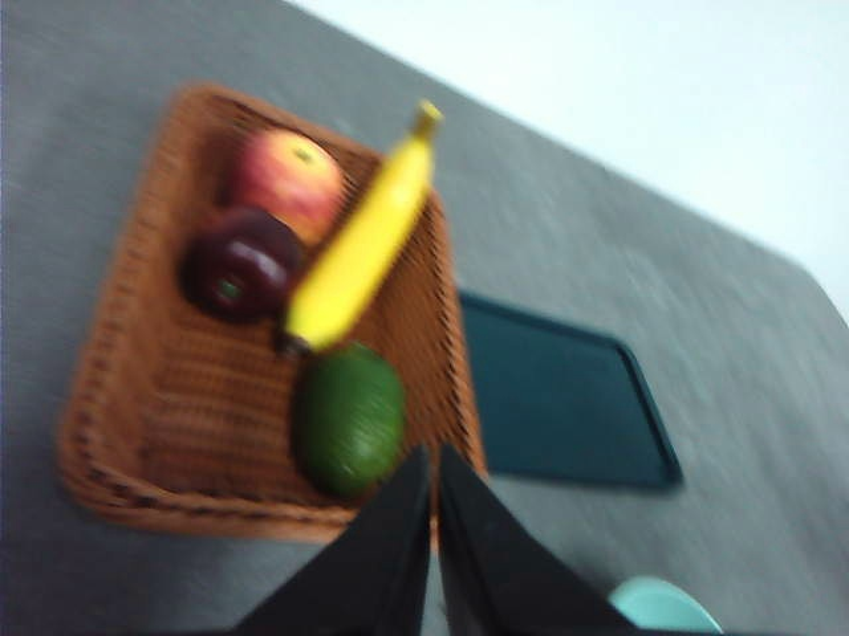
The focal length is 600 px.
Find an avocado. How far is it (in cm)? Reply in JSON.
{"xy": [348, 419], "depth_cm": 29.9}
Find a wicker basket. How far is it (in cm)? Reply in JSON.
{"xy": [147, 399], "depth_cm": 29.5}
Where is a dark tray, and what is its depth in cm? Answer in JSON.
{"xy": [564, 412], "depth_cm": 48.8}
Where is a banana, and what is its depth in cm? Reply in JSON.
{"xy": [361, 237], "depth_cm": 38.7}
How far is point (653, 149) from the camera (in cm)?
87.1
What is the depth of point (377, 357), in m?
0.34
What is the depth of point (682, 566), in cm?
45.7
